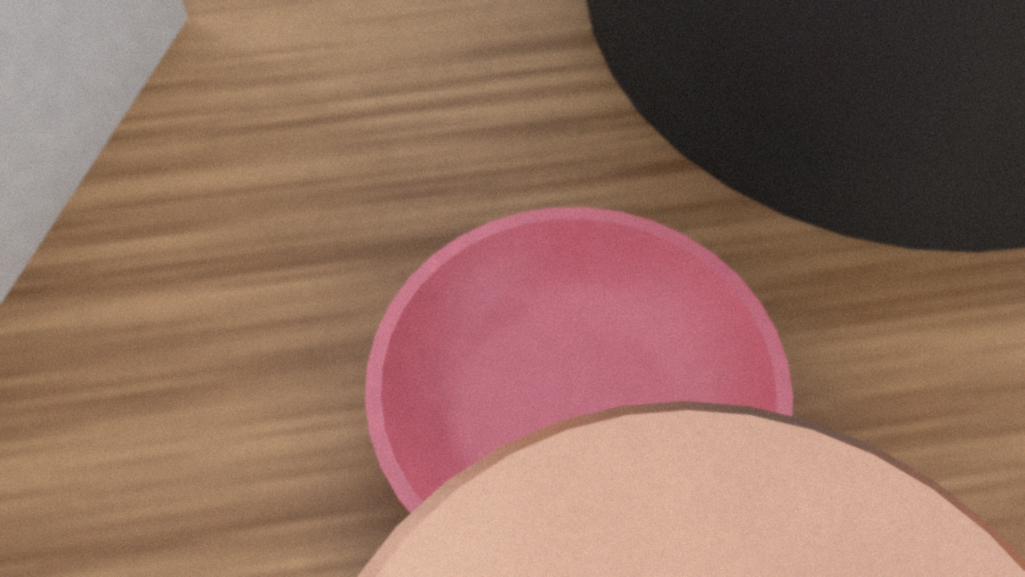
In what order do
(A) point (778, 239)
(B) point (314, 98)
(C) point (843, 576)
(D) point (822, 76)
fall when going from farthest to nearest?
(B) point (314, 98) → (A) point (778, 239) → (D) point (822, 76) → (C) point (843, 576)

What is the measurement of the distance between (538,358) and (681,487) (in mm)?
123

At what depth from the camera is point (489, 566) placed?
0.106 m

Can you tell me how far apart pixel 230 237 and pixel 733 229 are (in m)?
0.113

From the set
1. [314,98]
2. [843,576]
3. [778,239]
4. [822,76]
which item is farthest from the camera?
[314,98]

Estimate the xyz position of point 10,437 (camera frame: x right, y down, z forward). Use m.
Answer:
(-0.101, 0.030, 0.228)

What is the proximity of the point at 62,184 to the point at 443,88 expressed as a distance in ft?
0.298

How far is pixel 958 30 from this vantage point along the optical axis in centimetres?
19.5

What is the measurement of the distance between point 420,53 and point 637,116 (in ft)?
0.186

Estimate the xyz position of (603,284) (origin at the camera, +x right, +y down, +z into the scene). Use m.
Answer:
(0.019, -0.001, 0.238)

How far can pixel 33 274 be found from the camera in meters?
0.248

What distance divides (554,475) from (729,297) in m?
0.122

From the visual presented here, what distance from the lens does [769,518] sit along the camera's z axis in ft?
0.357

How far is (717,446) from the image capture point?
4.44 inches

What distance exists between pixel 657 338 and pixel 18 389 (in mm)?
133

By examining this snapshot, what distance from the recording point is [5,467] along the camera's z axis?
0.736 ft

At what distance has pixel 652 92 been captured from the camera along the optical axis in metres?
0.261

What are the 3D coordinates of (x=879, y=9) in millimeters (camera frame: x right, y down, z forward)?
(64, -49, 197)

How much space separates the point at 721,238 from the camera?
0.830ft

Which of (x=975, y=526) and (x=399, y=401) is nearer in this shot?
(x=975, y=526)

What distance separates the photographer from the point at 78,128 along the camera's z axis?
254 millimetres

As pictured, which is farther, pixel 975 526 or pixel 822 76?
pixel 822 76

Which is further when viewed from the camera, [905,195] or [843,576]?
[905,195]
